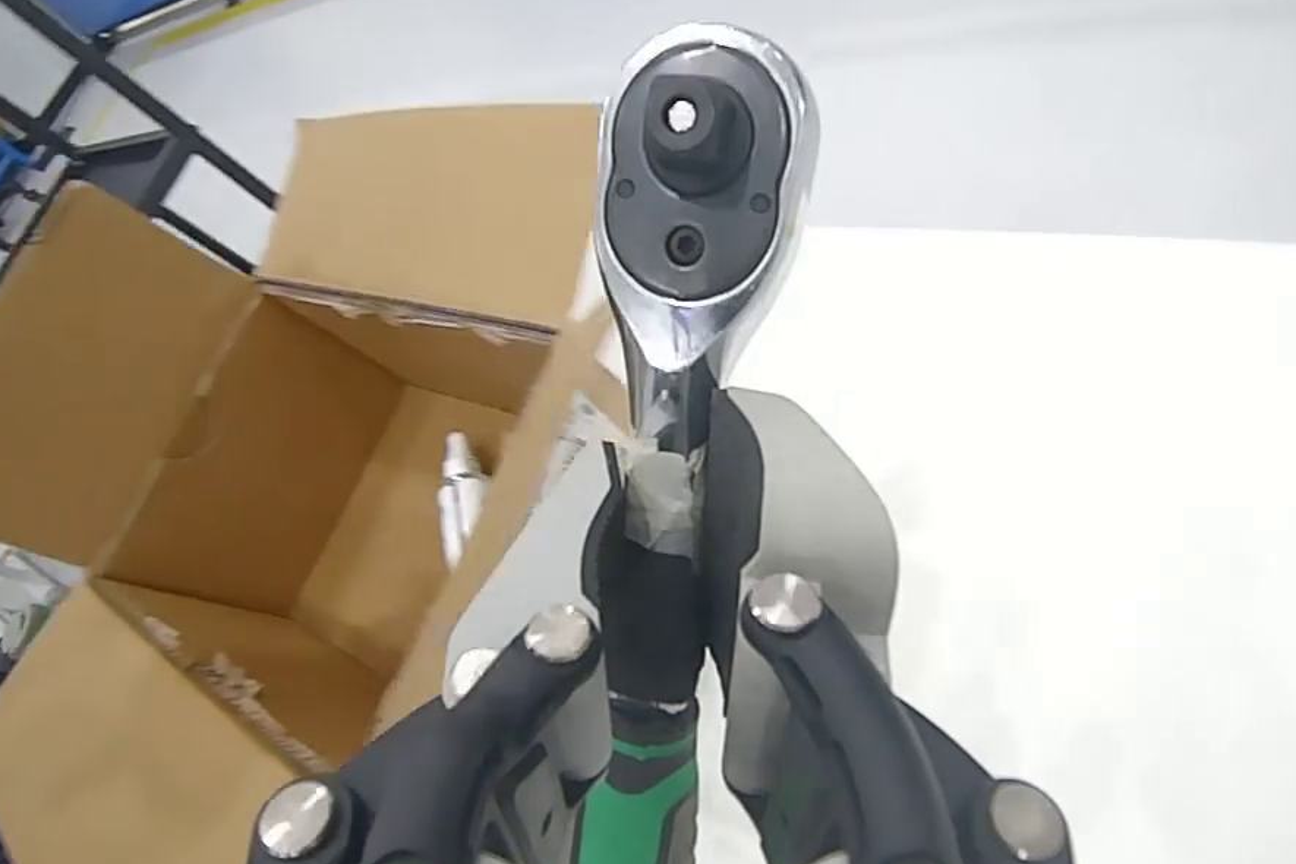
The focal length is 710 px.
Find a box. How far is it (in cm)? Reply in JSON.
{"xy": [164, 421], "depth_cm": 47.7}
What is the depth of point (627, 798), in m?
0.131
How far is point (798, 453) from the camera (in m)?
0.106
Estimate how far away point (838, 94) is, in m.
1.434
